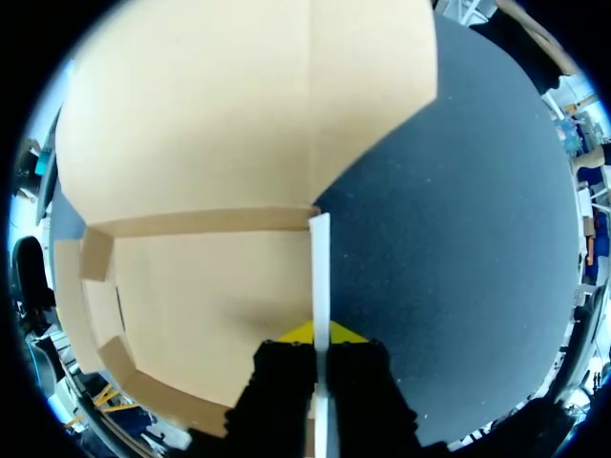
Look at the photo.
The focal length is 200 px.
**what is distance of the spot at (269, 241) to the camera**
Somewhere near 11.0 cm.

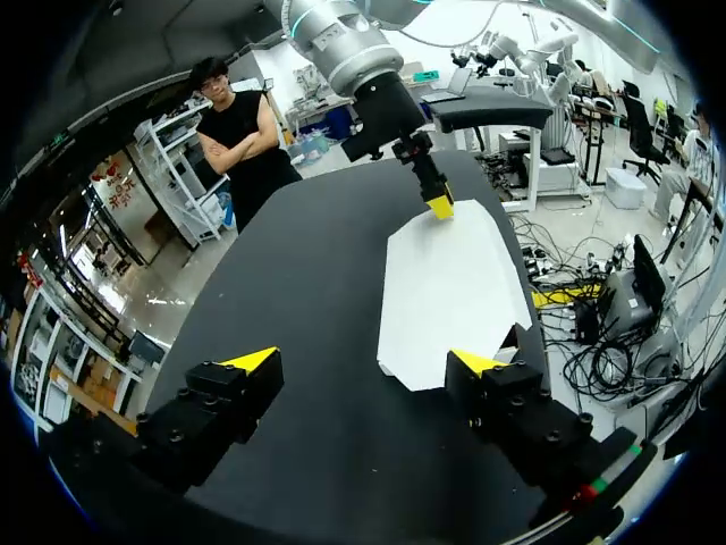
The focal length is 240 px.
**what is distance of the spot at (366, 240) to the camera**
Somewhere near 43.2 cm.

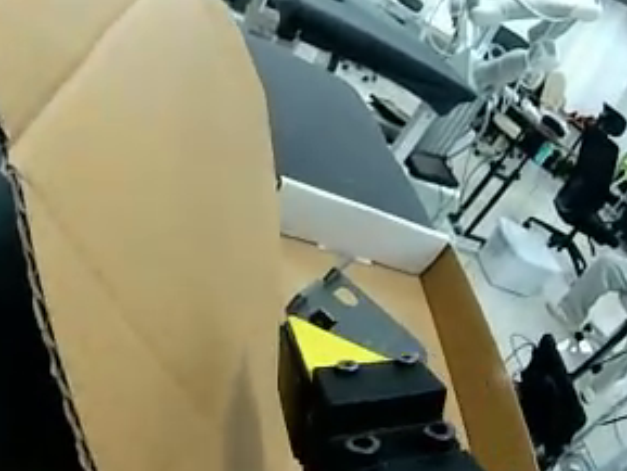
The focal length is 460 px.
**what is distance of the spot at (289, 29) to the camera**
Somewhere near 121.7 cm.

